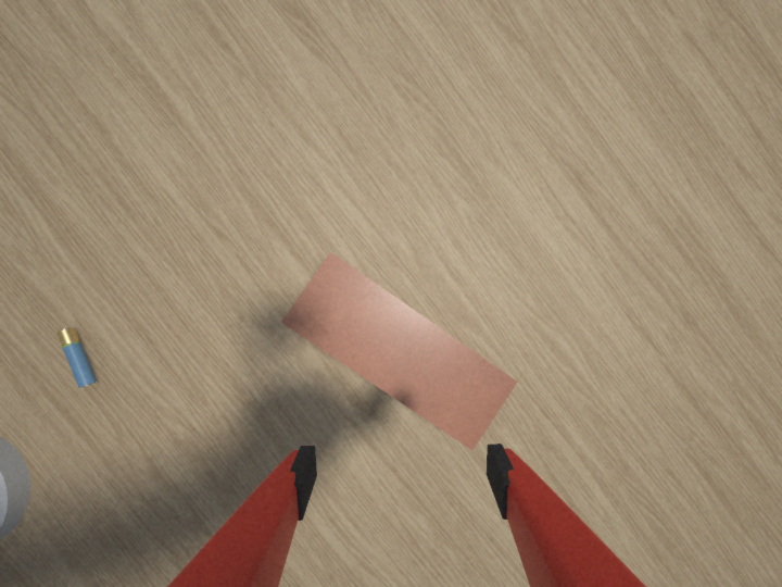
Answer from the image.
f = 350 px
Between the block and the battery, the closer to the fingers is the block.
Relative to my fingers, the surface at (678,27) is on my right.
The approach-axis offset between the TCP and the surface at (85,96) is 17.0 centimetres.
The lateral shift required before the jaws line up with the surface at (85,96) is 23.9 centimetres to the left.
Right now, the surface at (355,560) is 21.7 centimetres from the gripper tips.
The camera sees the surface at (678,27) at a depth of 30.3 centimetres.
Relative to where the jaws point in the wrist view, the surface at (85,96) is 18.2 centimetres up.
